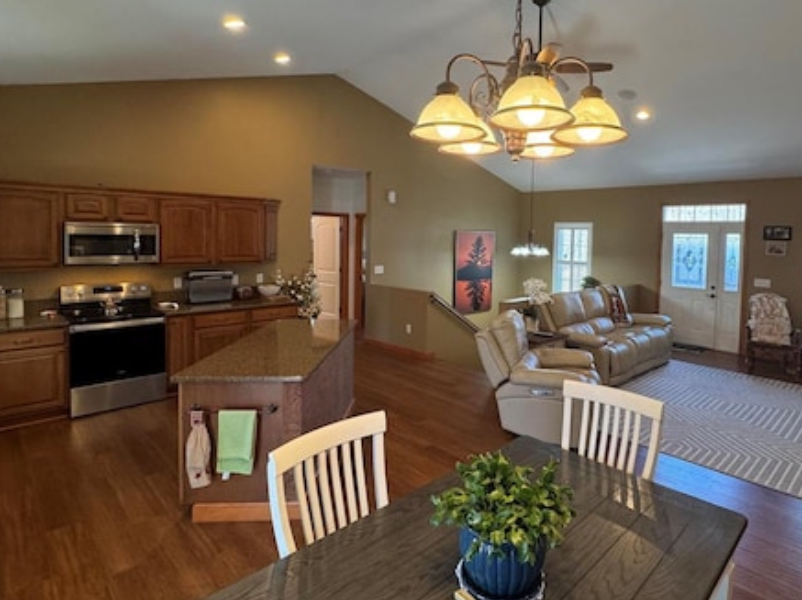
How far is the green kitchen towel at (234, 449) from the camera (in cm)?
276.8
